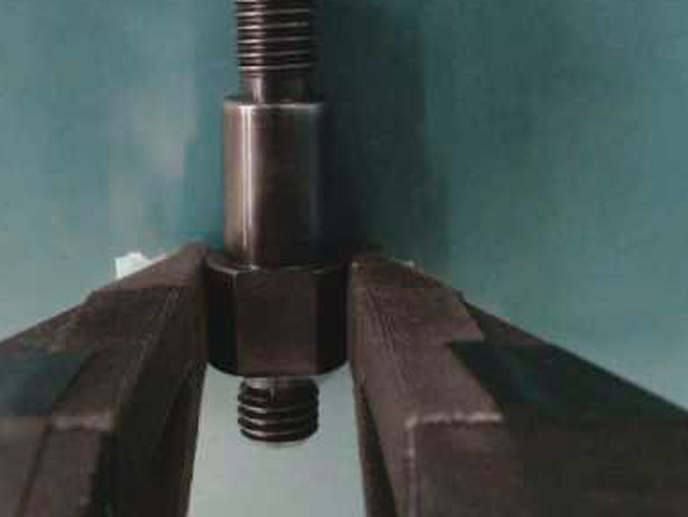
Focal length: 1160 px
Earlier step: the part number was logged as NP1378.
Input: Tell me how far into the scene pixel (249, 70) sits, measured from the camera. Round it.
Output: Estimated at 15 centimeters.
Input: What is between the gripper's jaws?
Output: A metal part with threaded ends
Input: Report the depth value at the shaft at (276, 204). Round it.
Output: It's roughly 15 centimeters from the lens.
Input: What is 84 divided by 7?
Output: 12
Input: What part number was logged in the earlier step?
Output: The part number logged was NP1378.
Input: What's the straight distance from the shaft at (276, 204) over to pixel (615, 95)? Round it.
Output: About 5 centimeters.
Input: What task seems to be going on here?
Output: Gripping or positioning a part
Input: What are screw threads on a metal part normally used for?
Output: They are used to fasten the part to another part with matching threads.
